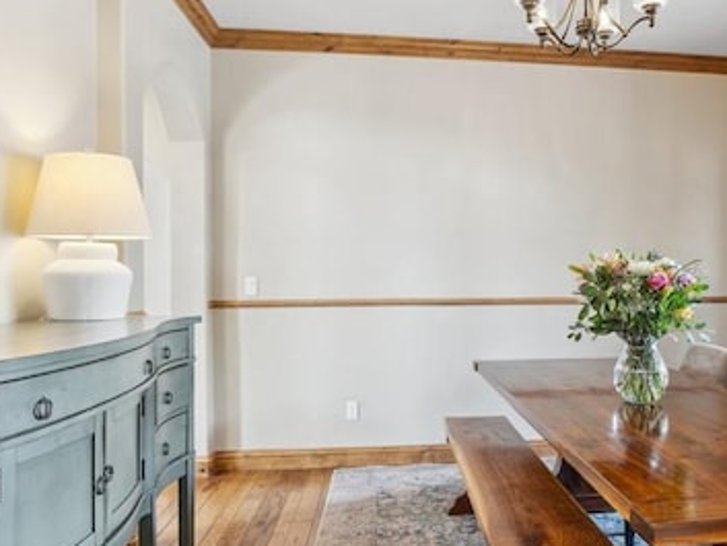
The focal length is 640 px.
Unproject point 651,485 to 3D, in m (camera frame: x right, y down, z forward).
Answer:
(0.60, 0.44, 1.22)

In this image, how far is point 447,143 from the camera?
3923 mm

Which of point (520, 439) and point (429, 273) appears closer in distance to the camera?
point (520, 439)

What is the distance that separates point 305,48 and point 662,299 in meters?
2.82

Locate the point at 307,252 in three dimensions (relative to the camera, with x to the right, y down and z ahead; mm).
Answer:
(-305, -117, 3930)

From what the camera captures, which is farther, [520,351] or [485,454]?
[520,351]

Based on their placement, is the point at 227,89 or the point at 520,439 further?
the point at 227,89

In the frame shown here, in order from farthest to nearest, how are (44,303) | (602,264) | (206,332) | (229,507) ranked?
(206,332), (229,507), (44,303), (602,264)

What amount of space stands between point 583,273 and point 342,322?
2.10m

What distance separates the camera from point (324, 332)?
12.8 ft

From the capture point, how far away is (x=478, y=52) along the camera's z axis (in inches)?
154

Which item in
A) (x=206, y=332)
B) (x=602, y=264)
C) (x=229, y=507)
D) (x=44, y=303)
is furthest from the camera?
(x=206, y=332)

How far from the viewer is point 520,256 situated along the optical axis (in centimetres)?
390

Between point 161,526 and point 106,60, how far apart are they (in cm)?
203

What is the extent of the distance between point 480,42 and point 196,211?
1.94 meters

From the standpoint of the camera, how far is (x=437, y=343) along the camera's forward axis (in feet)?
12.8

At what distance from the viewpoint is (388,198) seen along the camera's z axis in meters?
3.92

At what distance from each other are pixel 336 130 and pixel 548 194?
4.45 feet

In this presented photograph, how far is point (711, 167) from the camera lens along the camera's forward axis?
3913mm

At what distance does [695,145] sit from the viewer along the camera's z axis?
12.8 ft

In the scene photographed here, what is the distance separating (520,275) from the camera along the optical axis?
3.89 m

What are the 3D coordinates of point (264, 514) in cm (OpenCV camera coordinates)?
(-46, 118, 319)

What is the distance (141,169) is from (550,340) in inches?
96.3
